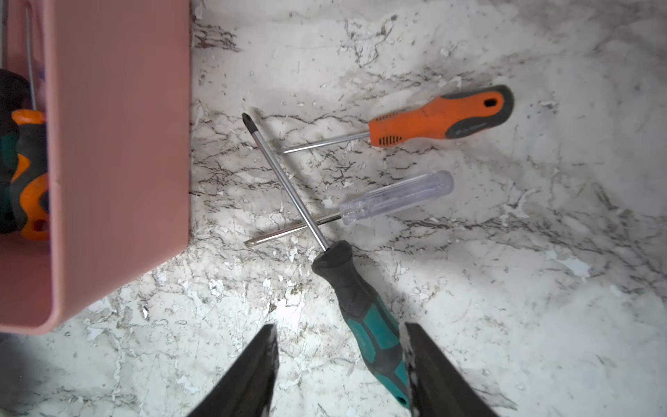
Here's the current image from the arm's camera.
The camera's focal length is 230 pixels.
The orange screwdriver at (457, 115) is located 12.8 centimeters from the end effector's fingertips.
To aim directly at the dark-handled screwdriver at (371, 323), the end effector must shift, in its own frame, down.
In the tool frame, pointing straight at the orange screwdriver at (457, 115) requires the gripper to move up.
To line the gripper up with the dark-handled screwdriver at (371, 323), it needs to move 2.2 centimeters to the right.
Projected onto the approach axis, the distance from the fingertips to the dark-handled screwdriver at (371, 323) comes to 3.3 centimeters.
